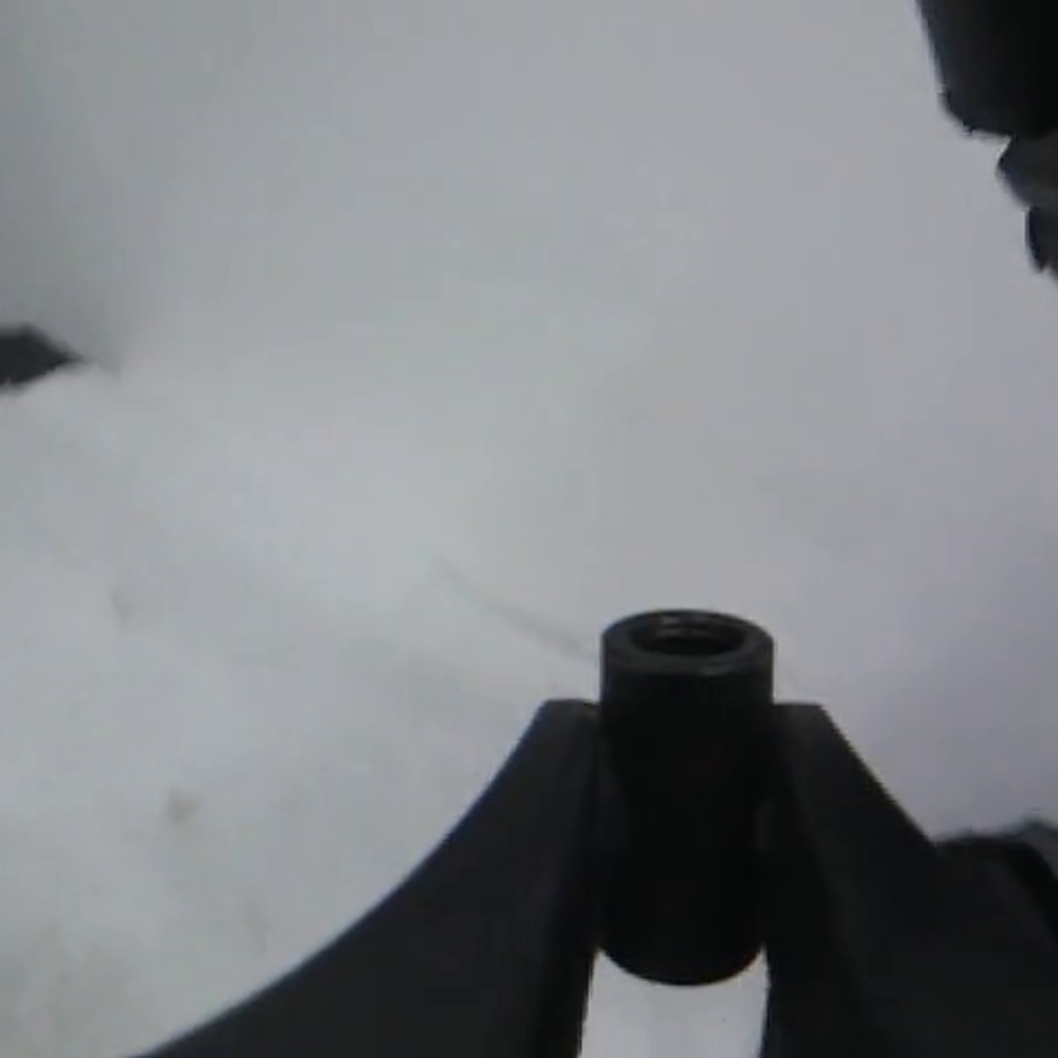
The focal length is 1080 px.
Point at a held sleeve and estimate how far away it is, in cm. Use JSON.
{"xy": [688, 827], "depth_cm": 10.3}
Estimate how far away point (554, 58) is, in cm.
64.1
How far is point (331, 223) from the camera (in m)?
0.70
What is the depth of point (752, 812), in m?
0.11
